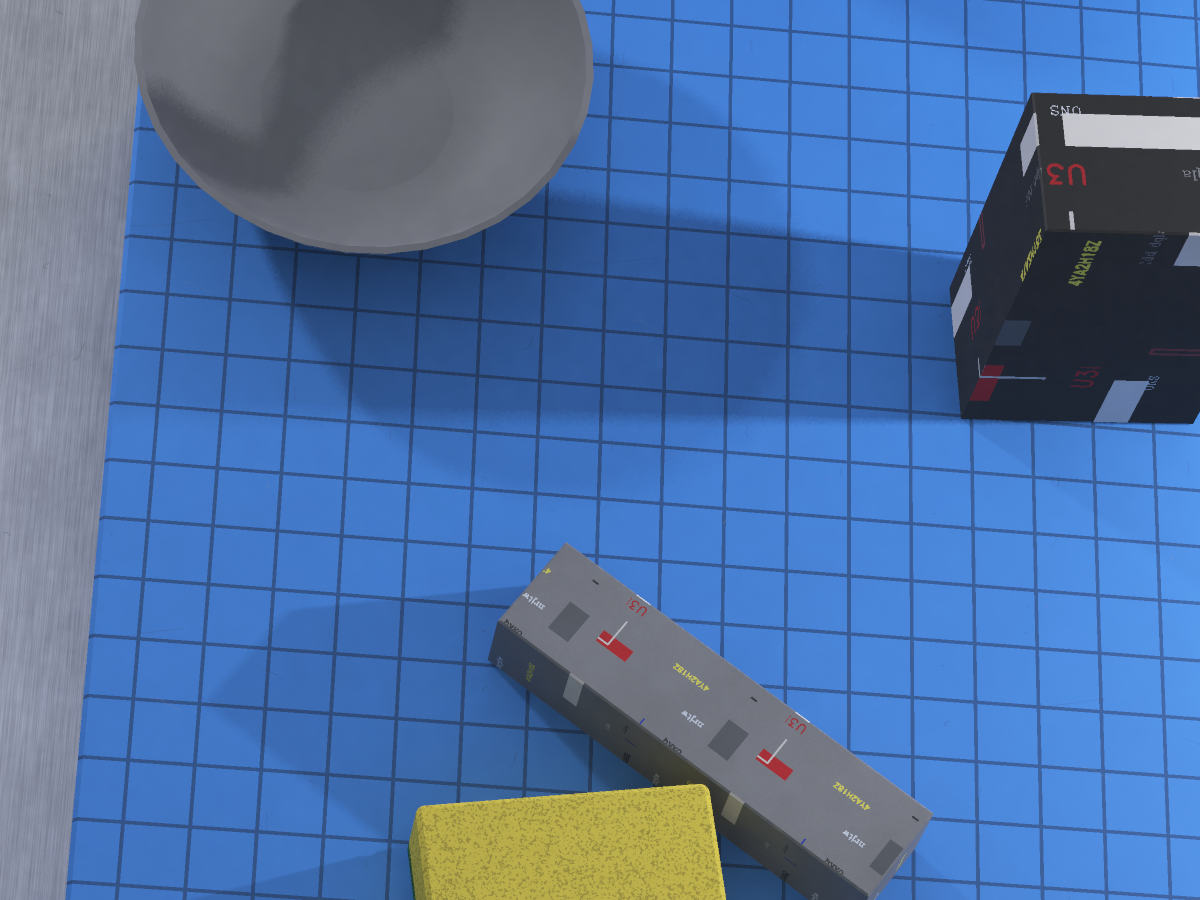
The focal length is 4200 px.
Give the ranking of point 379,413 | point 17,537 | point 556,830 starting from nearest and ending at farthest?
point 556,830, point 379,413, point 17,537

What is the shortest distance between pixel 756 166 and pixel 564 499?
0.176 meters

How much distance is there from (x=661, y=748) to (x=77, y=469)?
3.308ft

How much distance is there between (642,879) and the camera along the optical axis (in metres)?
1.543

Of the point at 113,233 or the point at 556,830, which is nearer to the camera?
the point at 556,830

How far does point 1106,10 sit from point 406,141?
1.019ft

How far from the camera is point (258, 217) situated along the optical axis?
165.2 centimetres

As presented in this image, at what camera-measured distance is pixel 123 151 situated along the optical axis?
103.13 inches

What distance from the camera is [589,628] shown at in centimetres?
158.6

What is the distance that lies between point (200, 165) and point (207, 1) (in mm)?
81

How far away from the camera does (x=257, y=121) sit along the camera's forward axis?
170.6cm

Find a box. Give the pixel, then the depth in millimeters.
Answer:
(706,731), 1574 millimeters

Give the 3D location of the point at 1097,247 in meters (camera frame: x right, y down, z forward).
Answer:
(0.185, -0.075, 1.565)

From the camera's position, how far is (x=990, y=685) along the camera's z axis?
1.639m

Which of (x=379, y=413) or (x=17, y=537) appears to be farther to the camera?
(x=17, y=537)

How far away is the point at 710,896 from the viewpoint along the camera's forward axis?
1.543 meters

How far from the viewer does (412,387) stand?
5.464 feet

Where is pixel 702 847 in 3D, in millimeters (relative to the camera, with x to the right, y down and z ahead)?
(38, 147, 1551)
